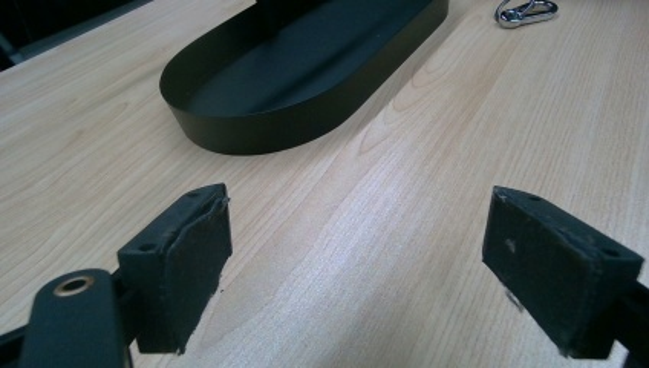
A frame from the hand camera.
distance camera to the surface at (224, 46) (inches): 11.6
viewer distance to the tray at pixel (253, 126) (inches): 7.8
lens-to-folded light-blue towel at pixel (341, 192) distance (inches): not found
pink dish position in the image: can't see any pink dish
